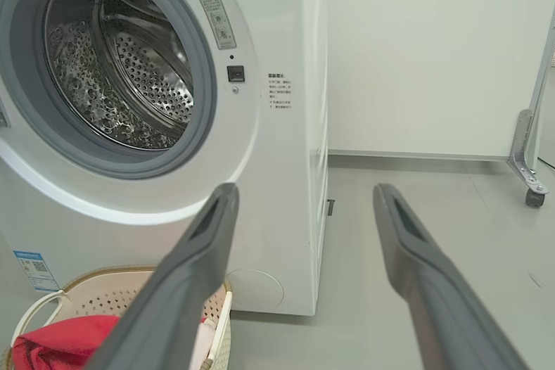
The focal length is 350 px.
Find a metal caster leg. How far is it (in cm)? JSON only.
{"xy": [537, 191], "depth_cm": 89.0}
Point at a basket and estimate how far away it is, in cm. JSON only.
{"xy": [110, 286], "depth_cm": 56.2}
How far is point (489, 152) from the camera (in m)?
1.02
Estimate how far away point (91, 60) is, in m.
0.72
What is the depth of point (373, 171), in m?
1.12
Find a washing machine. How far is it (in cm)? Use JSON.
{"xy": [84, 50], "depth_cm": 69.7}
